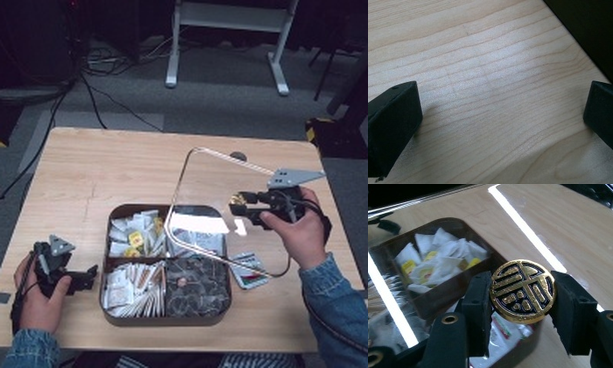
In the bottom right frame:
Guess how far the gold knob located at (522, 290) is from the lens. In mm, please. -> Approx. 92 millimetres.
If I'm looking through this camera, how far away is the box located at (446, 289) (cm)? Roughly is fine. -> Approx. 26 centimetres.
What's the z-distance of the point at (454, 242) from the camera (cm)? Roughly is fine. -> Approx. 30 centimetres.
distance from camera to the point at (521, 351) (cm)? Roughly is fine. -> Approx. 20 centimetres.
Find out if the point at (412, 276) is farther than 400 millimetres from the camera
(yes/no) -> No.
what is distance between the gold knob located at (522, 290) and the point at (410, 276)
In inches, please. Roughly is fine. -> Approx. 9 inches.
